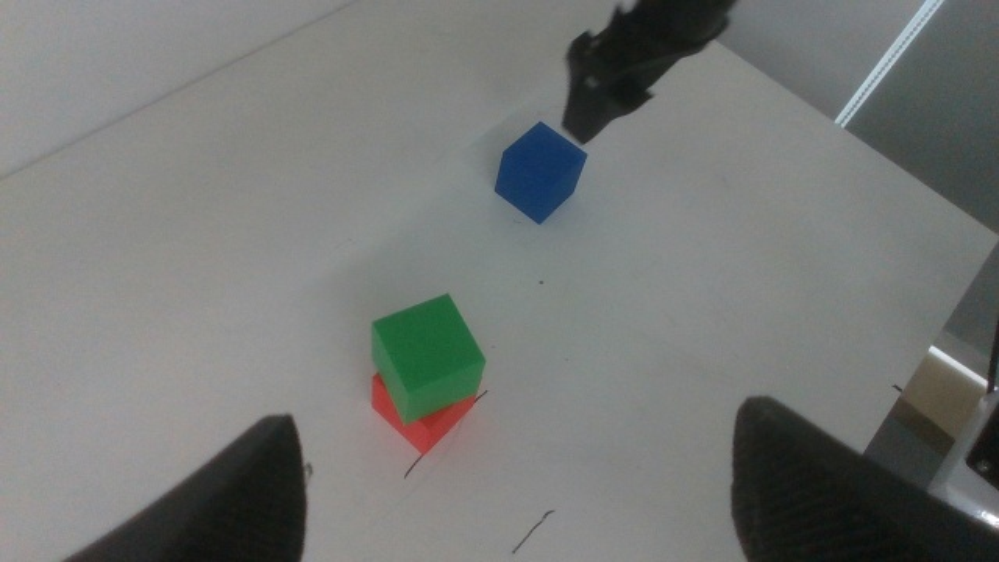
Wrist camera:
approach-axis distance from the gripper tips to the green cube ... 26.4 centimetres
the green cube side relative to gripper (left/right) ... Left
